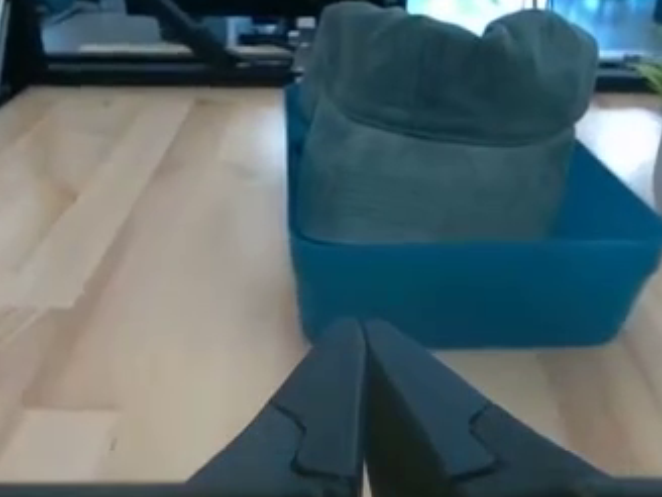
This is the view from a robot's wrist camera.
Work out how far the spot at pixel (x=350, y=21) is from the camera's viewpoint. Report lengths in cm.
39.3 centimeters
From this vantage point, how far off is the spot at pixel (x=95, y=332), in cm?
34.3 centimeters
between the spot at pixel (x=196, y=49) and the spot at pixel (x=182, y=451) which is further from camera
the spot at pixel (x=196, y=49)
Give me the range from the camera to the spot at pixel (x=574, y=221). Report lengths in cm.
38.1 centimeters
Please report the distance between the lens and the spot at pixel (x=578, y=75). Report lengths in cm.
36.8 centimeters
